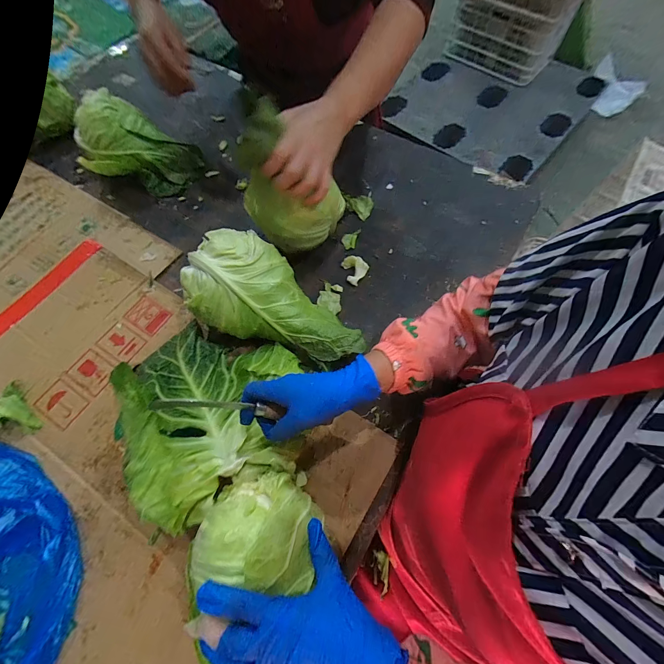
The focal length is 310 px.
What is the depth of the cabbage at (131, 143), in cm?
61.3
